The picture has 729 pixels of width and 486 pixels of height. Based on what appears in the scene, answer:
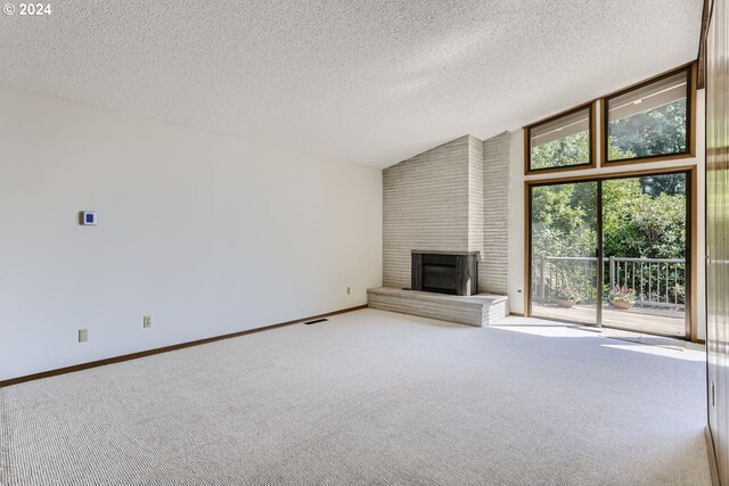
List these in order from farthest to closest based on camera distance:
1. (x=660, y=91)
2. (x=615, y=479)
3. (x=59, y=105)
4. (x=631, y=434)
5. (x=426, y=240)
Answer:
(x=426, y=240), (x=660, y=91), (x=59, y=105), (x=631, y=434), (x=615, y=479)

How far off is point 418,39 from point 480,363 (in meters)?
2.98

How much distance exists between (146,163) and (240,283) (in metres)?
1.72

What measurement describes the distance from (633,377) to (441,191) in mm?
3533

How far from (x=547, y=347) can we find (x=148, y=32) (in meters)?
4.66

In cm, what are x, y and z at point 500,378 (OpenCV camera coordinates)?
(117, 116, 314)

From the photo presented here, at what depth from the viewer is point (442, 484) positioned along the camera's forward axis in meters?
1.79

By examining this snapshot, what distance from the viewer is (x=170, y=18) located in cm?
249

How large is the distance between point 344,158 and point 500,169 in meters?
2.46

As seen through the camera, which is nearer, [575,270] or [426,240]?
[575,270]

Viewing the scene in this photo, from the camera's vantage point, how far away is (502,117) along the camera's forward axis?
5051 millimetres

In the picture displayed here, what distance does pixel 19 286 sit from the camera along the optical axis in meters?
3.08

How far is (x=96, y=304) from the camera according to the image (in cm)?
348

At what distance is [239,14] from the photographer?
253cm

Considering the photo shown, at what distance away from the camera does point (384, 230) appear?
21.9ft

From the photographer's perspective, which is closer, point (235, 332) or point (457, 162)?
point (235, 332)

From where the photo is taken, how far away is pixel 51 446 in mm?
2104

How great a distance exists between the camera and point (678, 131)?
4.38 meters

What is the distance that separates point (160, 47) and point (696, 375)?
521cm

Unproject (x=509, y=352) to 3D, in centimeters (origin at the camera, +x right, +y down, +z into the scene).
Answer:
(154, 116, 389)

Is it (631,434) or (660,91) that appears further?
(660,91)

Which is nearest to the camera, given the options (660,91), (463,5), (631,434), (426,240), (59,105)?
(631,434)

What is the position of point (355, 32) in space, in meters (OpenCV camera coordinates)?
(-0.07, -1.67, 2.91)
